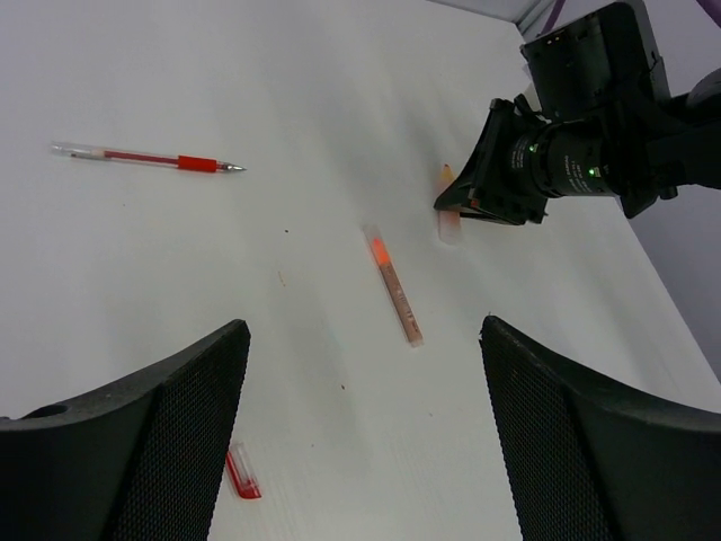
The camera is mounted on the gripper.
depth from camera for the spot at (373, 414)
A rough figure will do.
34 centimeters.
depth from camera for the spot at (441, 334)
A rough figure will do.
41 centimeters.
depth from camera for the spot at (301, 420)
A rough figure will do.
32 centimeters.
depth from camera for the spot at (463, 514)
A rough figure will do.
35 centimeters.
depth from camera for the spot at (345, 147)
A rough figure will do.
45 centimeters.
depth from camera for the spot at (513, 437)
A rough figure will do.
12 centimeters.
